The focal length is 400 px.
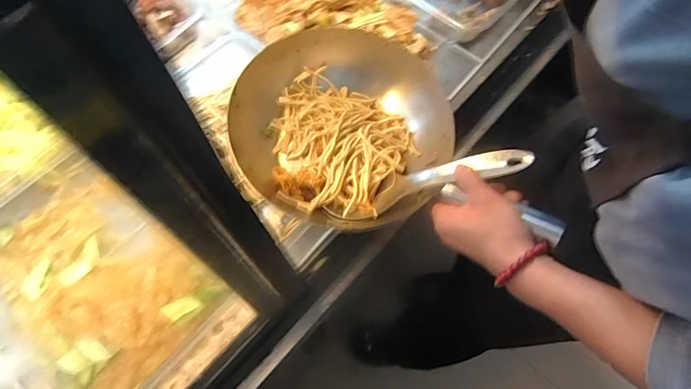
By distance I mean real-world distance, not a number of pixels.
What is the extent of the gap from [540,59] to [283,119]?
1.566 ft

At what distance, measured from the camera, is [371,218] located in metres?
0.449

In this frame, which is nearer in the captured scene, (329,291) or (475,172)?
(475,172)

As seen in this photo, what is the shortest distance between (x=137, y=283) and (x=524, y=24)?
0.753 metres

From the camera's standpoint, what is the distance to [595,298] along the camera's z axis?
331mm

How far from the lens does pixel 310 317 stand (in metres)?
0.513

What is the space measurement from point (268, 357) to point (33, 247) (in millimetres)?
340

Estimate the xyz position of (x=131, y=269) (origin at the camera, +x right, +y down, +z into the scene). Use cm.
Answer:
(-26.9, 9.4, 50.2)

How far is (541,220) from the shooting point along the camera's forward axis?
378mm

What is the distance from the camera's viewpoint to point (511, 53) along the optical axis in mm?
681

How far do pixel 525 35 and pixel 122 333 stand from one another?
2.527 feet

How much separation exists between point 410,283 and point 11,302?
978 mm

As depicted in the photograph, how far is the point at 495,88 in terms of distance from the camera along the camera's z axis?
65.9 cm

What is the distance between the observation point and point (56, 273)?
1.603 feet

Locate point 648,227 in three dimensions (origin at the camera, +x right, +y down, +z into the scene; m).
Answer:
(0.200, 0.022, 0.264)

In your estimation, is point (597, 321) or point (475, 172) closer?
point (597, 321)

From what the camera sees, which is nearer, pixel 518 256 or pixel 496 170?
pixel 518 256

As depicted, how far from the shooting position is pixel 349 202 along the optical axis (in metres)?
0.468

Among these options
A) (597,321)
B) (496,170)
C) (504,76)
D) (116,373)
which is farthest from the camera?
(504,76)

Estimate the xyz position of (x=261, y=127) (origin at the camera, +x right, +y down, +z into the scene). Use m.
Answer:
(-0.103, -0.082, 0.492)

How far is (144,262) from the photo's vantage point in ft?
1.658

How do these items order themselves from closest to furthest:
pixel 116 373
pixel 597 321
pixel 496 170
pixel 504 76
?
1. pixel 597 321
2. pixel 496 170
3. pixel 116 373
4. pixel 504 76

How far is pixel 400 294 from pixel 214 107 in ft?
2.786
